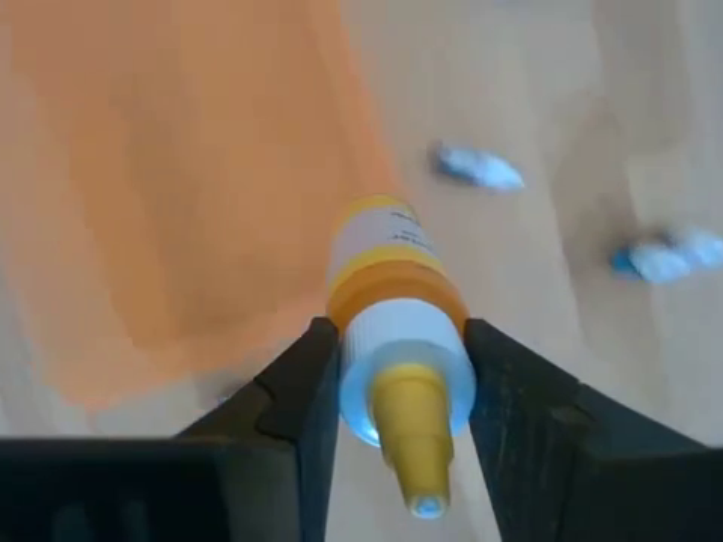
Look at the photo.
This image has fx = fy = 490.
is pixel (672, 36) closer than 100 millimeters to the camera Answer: no
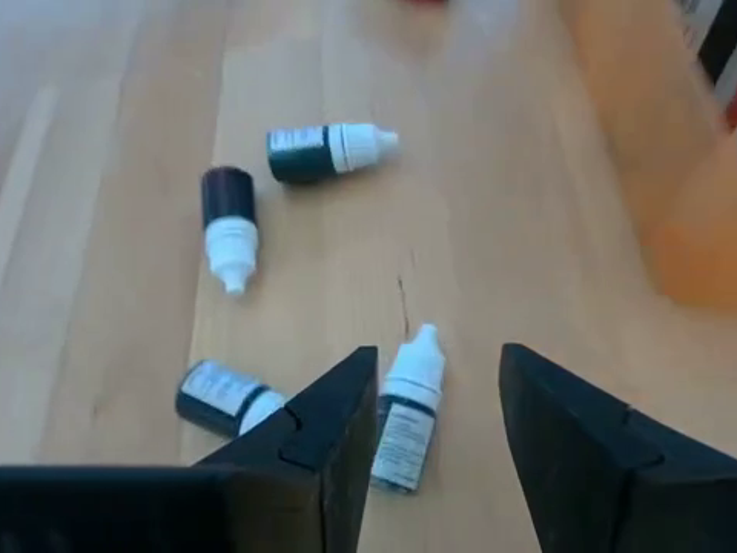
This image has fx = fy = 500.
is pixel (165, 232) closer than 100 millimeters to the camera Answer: no
